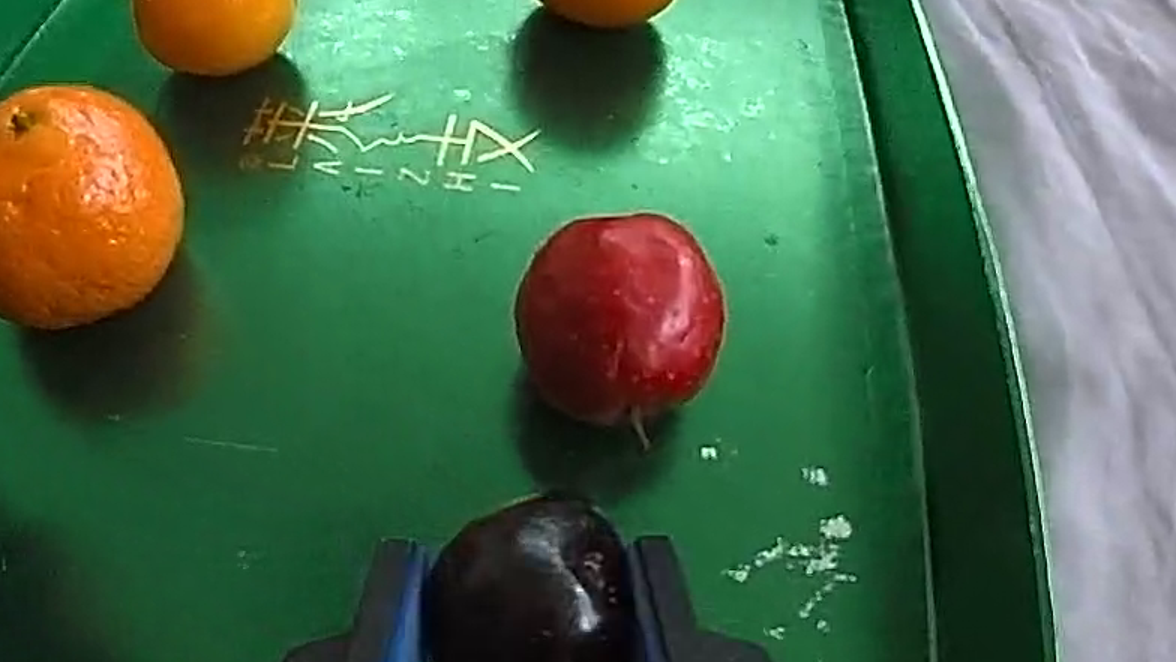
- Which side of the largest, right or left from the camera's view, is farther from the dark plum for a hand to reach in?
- left
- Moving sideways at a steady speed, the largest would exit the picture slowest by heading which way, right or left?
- right
